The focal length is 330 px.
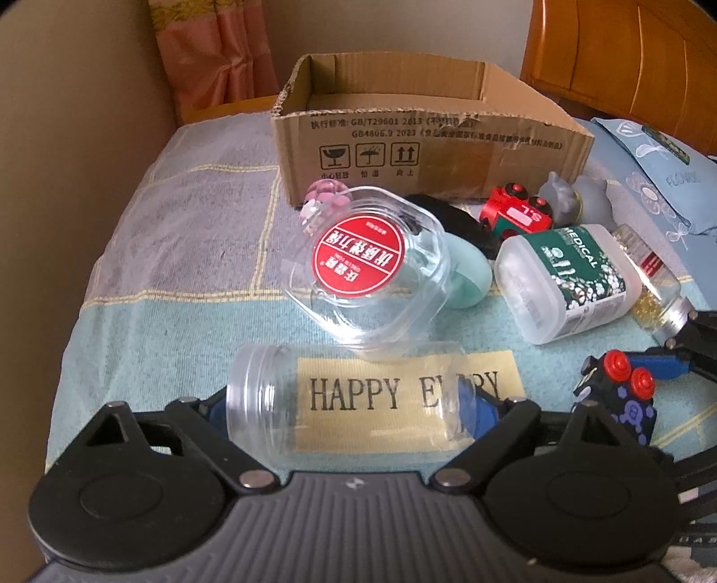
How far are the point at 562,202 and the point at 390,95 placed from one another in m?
0.286

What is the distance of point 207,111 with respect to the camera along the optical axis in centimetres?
40.1

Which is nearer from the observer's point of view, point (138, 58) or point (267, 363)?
point (267, 363)

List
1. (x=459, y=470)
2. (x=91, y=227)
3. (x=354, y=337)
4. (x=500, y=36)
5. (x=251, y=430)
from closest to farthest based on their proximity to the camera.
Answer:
(x=459, y=470)
(x=251, y=430)
(x=354, y=337)
(x=91, y=227)
(x=500, y=36)

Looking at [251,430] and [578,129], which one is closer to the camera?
[251,430]

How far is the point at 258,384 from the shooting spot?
10.7 centimetres

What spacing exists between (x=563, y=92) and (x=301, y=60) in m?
0.733

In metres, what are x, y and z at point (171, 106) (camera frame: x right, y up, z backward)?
(-0.425, 0.453, -0.594)

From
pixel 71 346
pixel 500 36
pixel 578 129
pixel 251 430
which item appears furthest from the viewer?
pixel 500 36

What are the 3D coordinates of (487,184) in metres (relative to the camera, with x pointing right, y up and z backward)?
(0.105, 0.091, -0.236)

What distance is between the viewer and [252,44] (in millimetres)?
556

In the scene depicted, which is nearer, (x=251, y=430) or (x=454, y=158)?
(x=251, y=430)

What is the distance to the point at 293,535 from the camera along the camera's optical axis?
0.044m

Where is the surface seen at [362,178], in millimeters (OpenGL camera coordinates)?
(6, 88, -228)

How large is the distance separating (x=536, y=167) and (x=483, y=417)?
0.685 ft

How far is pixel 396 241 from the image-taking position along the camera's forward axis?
0.148 m

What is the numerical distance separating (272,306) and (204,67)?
25.41 inches

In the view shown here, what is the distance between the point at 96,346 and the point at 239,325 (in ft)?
0.347

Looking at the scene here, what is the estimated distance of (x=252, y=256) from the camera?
0.716 ft

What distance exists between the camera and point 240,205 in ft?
0.828

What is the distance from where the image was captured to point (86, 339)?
0.174 metres

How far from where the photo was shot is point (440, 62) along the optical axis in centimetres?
34.7

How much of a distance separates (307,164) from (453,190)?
11.2 cm
